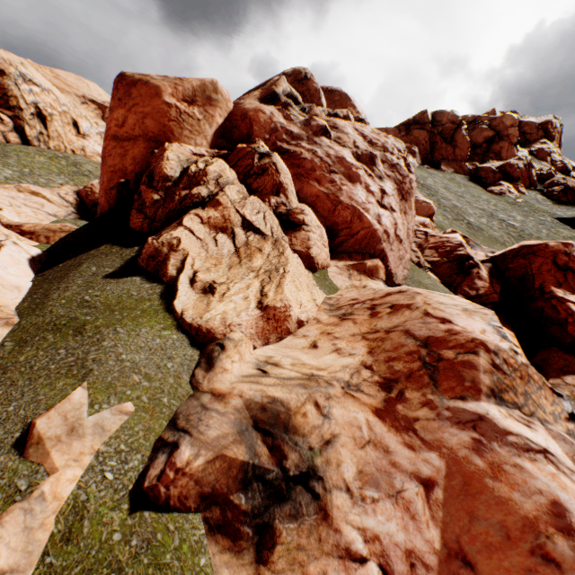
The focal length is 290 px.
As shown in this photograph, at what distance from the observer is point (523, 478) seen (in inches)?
125

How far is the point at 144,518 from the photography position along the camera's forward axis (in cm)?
280

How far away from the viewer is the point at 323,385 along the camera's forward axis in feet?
14.7

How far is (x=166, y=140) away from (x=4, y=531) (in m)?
9.73

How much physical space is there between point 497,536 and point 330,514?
171 centimetres

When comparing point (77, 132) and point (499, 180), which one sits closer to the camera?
point (499, 180)

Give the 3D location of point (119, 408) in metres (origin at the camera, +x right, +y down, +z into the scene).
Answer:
(-2.05, 1.47, 3.50)

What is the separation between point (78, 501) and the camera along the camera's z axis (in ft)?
8.96

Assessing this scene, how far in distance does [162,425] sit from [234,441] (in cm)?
91

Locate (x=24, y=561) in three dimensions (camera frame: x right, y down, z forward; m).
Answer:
(-2.15, 2.24, 2.35)

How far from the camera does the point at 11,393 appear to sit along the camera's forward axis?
11.4 ft

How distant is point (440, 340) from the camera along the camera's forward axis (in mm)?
4801

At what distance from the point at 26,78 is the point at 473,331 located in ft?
229

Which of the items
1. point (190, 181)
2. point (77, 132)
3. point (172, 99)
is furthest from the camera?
point (77, 132)

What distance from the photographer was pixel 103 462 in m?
3.03

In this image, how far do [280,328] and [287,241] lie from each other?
3.36 m

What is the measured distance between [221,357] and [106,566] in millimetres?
2557

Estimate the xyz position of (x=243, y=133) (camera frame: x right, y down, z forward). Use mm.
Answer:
(-1653, -5728, 10688)

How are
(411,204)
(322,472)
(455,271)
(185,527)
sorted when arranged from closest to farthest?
(185,527) < (322,472) < (411,204) < (455,271)

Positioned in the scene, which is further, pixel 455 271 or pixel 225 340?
pixel 455 271

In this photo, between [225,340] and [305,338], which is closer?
[225,340]

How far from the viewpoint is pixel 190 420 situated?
3.55 metres

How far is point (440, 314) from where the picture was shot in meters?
5.34
